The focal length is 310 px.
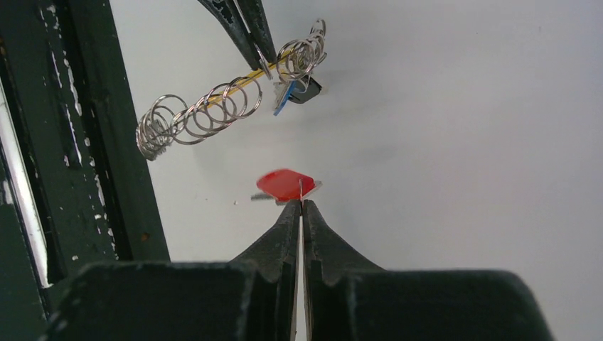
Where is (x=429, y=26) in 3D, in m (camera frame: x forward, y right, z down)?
(0.364, 0.150, -0.173)

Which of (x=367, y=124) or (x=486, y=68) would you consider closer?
(x=367, y=124)

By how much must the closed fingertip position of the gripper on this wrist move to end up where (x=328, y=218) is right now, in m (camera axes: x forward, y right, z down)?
(0.180, 0.027, 0.034)

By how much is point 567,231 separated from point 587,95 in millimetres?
204

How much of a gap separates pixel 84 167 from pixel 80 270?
88mm

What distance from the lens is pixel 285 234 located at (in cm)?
9.9

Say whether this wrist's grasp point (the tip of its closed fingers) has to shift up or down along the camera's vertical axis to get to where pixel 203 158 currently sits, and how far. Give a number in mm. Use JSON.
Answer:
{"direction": "up", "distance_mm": 28}

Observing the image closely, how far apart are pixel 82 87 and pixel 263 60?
0.21m

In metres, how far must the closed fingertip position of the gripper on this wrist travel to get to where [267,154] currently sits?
0.17

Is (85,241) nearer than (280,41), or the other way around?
(85,241)

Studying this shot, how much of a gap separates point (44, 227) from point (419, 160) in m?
0.38

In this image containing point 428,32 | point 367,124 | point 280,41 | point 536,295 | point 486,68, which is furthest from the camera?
point 536,295

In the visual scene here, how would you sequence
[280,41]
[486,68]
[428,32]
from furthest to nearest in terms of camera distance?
1. [486,68]
2. [428,32]
3. [280,41]

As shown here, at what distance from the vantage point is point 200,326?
30 millimetres

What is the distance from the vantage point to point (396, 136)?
0.35m

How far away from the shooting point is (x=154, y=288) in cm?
3.2

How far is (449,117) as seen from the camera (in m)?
0.38

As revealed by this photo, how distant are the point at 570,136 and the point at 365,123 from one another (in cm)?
33.5

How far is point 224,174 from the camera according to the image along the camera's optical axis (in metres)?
0.30

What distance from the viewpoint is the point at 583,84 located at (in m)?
0.45

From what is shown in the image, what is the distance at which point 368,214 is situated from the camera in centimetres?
34.4

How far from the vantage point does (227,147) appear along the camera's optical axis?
29.6 centimetres

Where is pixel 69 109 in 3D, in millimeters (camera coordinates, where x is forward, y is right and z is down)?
(255, -198, -52)

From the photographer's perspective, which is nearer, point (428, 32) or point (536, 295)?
point (428, 32)

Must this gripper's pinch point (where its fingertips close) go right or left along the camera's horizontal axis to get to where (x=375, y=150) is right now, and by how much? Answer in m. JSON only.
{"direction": "right", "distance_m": 0.082}

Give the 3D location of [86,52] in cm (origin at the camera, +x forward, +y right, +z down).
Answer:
(26.4, -19.0, -10.4)
